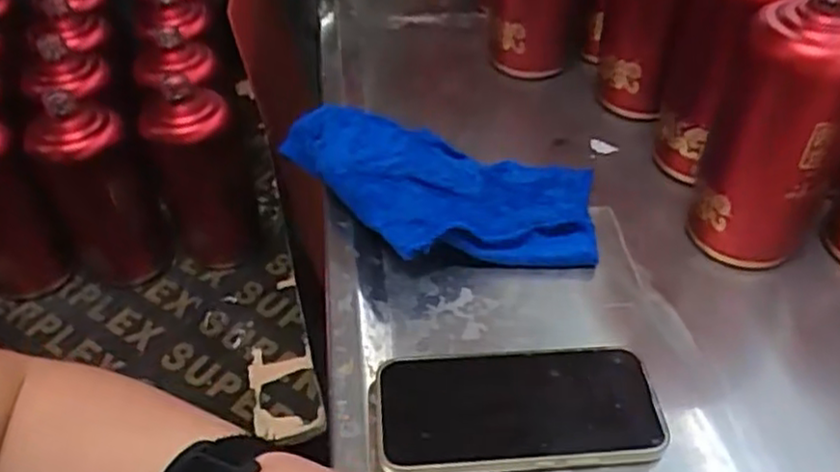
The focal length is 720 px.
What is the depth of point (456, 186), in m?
0.480
